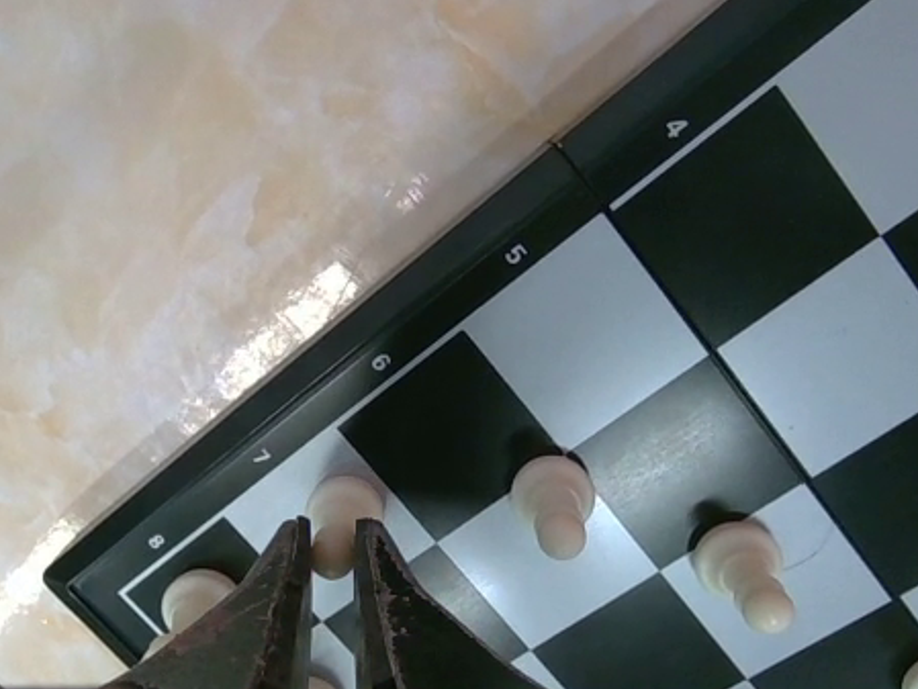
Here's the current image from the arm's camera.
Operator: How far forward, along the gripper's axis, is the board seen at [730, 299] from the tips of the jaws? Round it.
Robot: 0.03 m.
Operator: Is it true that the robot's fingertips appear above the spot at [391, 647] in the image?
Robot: Yes.
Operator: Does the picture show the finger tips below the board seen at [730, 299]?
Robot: Yes.
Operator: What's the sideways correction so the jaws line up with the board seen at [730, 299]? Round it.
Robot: Right by 0.07 m.
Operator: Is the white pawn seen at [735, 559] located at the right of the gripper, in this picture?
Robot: Yes.
